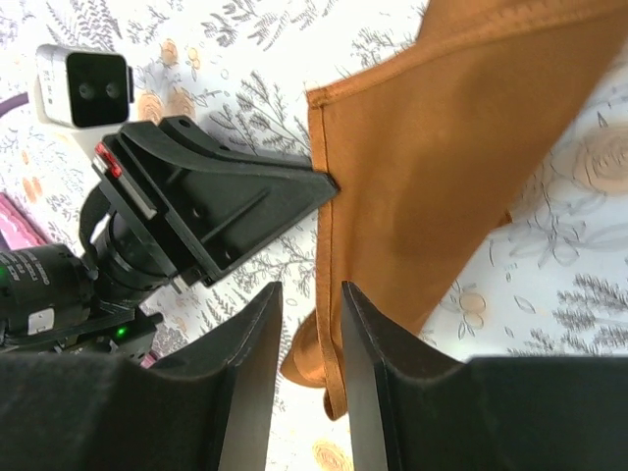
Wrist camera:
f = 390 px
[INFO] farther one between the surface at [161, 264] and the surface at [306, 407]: The surface at [306, 407]
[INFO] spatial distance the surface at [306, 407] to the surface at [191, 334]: 5.7 inches
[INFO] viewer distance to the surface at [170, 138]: 8.6 inches
